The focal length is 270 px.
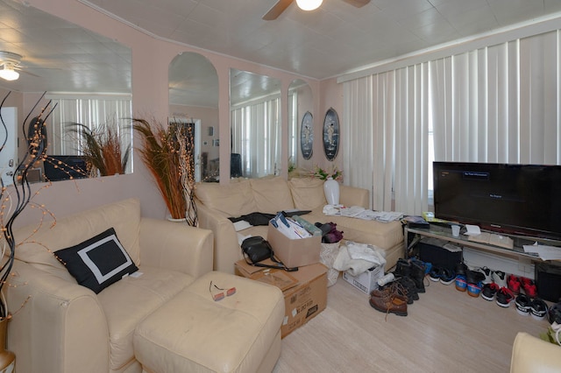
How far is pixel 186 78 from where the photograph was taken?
3.03m

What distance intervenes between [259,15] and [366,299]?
2.62 meters

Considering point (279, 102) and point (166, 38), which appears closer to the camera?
point (166, 38)

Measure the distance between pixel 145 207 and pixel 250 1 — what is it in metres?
2.12

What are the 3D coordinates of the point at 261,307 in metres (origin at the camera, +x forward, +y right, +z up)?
(1.38, -0.10, -0.63)

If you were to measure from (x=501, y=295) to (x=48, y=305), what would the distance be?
10.1 feet

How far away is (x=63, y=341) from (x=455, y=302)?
269cm

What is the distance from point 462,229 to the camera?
2.71 metres

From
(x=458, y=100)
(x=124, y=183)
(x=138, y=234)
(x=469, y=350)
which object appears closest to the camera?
(x=469, y=350)

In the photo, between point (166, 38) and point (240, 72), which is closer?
point (166, 38)

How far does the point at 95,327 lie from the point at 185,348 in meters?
0.43

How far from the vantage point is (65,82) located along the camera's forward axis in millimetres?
1923

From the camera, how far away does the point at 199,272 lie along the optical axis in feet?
6.02

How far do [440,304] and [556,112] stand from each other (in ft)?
6.48

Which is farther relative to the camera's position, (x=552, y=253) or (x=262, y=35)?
(x=262, y=35)

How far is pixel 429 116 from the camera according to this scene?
3.16m

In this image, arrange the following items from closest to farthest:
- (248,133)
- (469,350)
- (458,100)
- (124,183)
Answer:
(469,350) < (124,183) < (458,100) < (248,133)

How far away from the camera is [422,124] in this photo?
321 centimetres

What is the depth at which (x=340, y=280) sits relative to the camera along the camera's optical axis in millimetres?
2633

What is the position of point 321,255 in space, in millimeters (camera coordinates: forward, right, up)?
(2391, 367, -620)

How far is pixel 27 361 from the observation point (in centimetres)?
124

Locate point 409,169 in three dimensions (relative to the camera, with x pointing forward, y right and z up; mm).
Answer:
(3350, 1631, 216)

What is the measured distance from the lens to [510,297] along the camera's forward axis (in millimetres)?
2223
